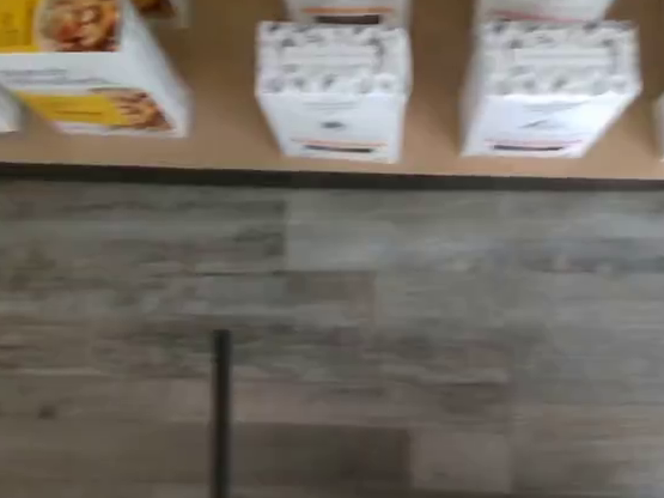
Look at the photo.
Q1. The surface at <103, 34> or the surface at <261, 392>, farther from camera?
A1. The surface at <261, 392>

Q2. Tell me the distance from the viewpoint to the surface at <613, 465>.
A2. 29.8in

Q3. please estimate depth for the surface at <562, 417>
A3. 30.3in

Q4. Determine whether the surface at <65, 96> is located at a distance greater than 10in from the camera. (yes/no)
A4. Yes

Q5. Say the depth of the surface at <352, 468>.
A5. 30.7in

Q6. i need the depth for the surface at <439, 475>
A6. 30.3in

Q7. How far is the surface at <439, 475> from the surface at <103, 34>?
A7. 21.3in

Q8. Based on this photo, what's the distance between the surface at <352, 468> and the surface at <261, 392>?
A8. 5.1in

